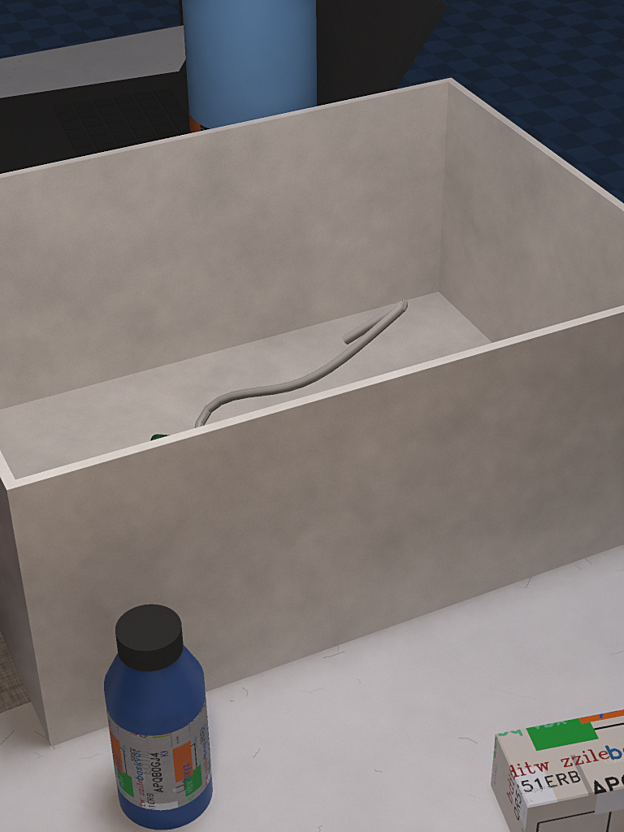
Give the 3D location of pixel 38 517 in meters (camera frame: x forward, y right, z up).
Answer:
(0.677, -0.125, -0.046)

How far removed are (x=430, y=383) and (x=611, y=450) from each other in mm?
146

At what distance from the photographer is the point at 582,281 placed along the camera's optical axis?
3.026 feet

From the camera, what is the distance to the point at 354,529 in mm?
774

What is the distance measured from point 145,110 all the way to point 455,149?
0.42 meters

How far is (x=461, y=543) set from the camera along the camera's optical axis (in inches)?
32.18

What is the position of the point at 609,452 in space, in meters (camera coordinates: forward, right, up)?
(0.831, 0.167, -0.020)

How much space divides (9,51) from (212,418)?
2580 millimetres

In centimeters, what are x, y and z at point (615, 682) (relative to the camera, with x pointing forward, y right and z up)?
(79.4, 16.2, -14.3)

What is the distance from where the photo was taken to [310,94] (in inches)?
39.11

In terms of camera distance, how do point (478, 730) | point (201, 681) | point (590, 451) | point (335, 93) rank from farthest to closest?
point (335, 93) → point (590, 451) → point (478, 730) → point (201, 681)

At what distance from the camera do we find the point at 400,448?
75.6cm

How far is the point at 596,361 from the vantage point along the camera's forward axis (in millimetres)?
786

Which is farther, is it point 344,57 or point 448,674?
point 344,57

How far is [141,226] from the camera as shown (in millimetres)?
966

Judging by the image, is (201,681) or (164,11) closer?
(201,681)

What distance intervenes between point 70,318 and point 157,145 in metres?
0.13

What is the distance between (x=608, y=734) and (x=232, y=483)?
0.22 meters

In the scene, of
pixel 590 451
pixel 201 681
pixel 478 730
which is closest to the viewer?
pixel 201 681

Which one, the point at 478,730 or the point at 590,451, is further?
the point at 590,451

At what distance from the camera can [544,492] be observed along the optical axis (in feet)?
2.71

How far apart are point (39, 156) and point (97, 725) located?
651mm

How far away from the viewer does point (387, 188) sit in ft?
3.40
